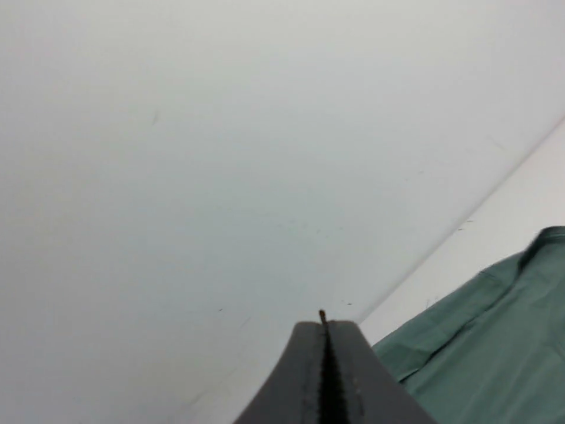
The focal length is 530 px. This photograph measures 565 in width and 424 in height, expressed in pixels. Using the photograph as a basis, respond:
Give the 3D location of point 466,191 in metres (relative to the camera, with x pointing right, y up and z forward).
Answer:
(0.280, 0.031, 0.802)

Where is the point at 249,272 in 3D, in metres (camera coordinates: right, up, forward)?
(-0.049, -0.092, 0.810)

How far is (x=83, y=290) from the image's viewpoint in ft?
2.587

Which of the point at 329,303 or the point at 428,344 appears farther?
the point at 329,303

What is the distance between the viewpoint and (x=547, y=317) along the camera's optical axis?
0.486 m

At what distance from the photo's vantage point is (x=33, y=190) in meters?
0.739

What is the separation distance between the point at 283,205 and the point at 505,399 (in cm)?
41.9

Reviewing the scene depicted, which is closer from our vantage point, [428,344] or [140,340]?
[428,344]

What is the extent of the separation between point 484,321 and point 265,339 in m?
0.380

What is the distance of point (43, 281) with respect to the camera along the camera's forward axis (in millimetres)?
778

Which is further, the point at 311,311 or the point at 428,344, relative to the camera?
the point at 311,311

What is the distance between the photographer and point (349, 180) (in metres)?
0.785

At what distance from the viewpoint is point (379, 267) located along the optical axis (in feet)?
2.711

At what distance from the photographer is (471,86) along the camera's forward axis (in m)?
0.761

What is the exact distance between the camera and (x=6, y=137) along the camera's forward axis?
71.6cm

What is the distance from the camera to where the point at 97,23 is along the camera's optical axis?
27.21 inches

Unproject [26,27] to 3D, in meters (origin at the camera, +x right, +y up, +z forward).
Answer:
(-0.316, 0.228, 0.685)

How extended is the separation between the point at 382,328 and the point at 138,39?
1.729 ft

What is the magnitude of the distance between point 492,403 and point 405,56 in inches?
18.81

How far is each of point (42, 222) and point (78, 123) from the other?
0.148 meters

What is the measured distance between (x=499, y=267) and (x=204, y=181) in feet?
1.341
